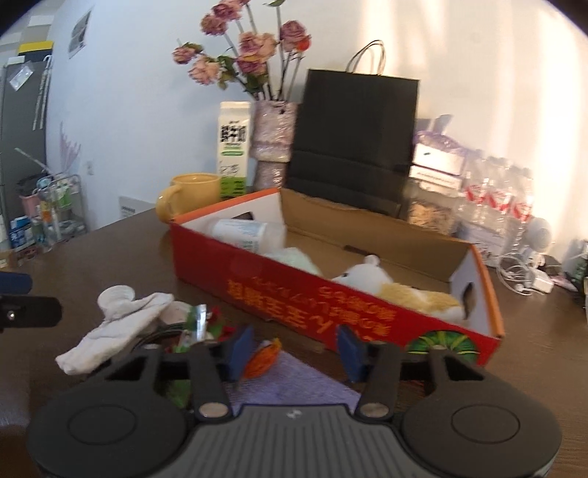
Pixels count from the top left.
Q: Checking: how far is the surface at [179, 87] from the surface at [200, 96]? A rough figure will do.
A: 126 millimeters
Q: Say which is nearer to the lens: the surface at [466, 140] or the surface at [179, 87].
A: the surface at [466, 140]
Q: Please report the distance between the lens and the surface at [473, 336]. A rough figure will do.
A: 161 millimeters
Q: Order the surface at [200, 96] and the surface at [310, 80] by distance to the camera: which is closest?
A: the surface at [310, 80]
Q: How far are the surface at [466, 140] and the surface at [473, 336] from each other? A rough figure will do.
A: 550 millimeters
Q: How much distance separates the camera from the surface at [442, 70]? A rough figure will do.
A: 449 millimeters
Q: How far does the surface at [291, 285] sit from the surface at [310, 80]? A rough figure will do.
A: 512 millimeters
Q: What's the range from the camera to the surface at [291, 285]? A rough figure will do.
A: 221 millimeters
